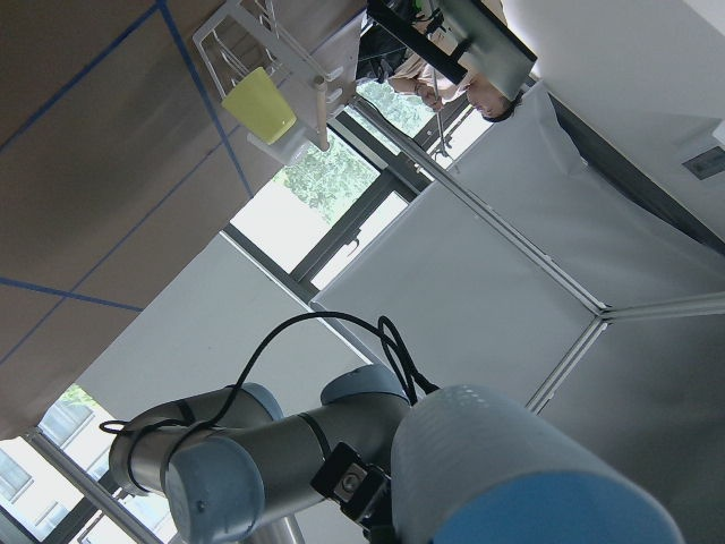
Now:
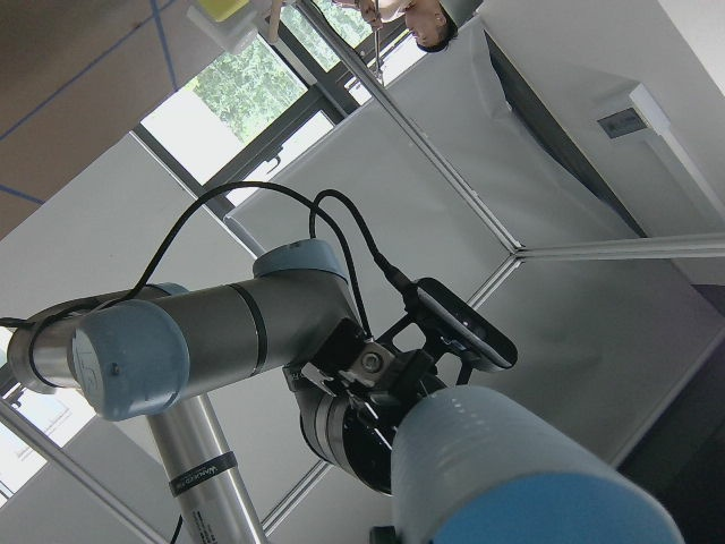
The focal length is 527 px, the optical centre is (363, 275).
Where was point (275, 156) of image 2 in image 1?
[354, 239]
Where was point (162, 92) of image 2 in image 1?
[239, 201]
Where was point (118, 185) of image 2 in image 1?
[213, 282]
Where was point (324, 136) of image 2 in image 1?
[397, 217]
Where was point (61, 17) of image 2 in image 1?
[143, 157]
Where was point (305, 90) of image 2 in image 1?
[378, 174]
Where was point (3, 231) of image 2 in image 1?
[111, 339]
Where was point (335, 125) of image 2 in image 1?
[408, 203]
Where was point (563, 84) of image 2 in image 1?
[638, 132]
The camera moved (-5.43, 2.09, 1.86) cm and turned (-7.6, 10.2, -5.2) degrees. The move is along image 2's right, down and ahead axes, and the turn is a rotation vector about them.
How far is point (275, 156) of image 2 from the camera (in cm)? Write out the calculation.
In image 1: (354, 239)
Lens distortion: small
With the camera's turn undone = (354, 239) rotated by (7.6, -10.2, 5.2) degrees = (265, 161)
Shift in x = 265 - 275 = -10 px
Pixels from centre = 265 - 363 = -98 px
Depth = (focal length × move right - pixels from centre × move ahead) / shift = (527 × (-5.43) - (-98) × 1.86) / (-10) = (-2861.61 - (-182.28)) / (-10) = -2679.33 / (-10) = 267.9 cm
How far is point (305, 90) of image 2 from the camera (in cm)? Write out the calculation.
In image 1: (378, 174)
Lens distortion: small
With the camera's turn undone = (378, 174) rotated by (7.6, -10.2, 5.2) degrees = (295, 95)
Shift in x = 295 - 305 = -10 px
Pixels from centre = 295 - 363 = -68 px
Depth = (focal length × move right - pixels from centre × move ahead) / shift = (527 × (-5.43) - (-68) × 1.86) / (-10) = (-2861.61 - (-126.48)) / (-10) = -2735.13 / (-10) = 273.5 cm
